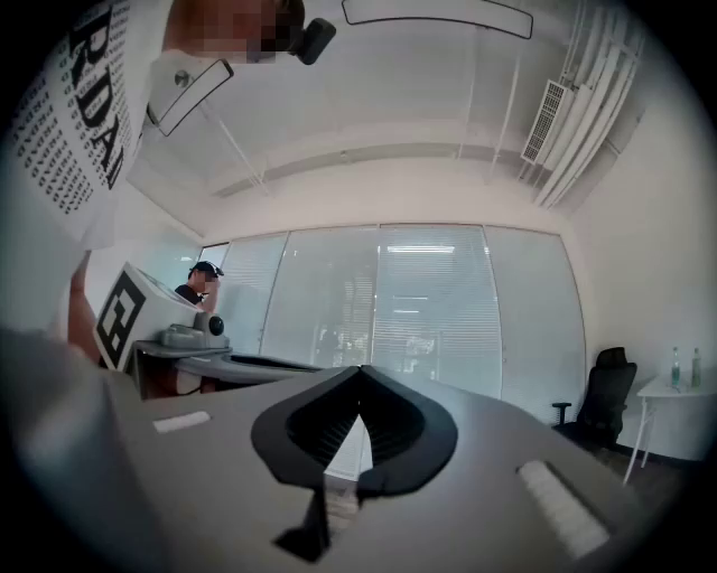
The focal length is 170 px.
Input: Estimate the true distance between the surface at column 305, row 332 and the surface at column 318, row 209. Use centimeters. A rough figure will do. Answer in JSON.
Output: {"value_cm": 154}
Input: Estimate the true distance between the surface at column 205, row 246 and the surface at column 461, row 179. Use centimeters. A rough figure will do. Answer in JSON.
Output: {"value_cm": 432}
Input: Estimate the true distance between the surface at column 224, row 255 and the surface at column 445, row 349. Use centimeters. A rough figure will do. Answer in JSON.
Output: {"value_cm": 314}
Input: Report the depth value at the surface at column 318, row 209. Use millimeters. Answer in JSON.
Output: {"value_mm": 2083}
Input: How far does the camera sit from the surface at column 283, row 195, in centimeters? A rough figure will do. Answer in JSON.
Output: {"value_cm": 238}
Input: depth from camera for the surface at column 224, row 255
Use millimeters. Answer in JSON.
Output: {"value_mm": 2224}
